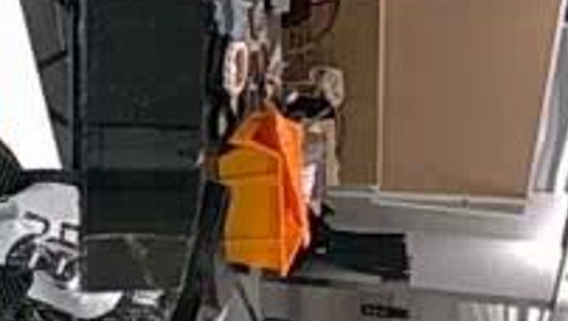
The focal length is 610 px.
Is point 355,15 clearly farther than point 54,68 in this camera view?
Yes

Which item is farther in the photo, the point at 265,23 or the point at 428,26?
the point at 428,26

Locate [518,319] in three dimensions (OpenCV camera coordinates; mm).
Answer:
(1786, 1230, 4779)

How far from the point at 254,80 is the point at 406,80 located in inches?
81.46

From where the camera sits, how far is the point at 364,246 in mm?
5257

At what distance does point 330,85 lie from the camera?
313.5cm

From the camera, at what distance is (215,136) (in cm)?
135.2

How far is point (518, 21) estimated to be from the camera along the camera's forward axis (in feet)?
10.706

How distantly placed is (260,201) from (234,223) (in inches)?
3.66

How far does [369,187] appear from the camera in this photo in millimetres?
3762

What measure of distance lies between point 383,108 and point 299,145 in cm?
216.4

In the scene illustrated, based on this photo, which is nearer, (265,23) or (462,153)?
(265,23)

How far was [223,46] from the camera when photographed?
1316 millimetres

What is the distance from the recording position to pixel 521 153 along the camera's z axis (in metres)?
3.552

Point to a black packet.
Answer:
[63,226]

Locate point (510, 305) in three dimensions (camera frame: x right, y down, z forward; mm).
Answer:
(1672, 1090, 4651)

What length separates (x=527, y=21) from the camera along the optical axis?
325.8cm

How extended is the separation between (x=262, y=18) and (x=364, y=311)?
366.5 centimetres
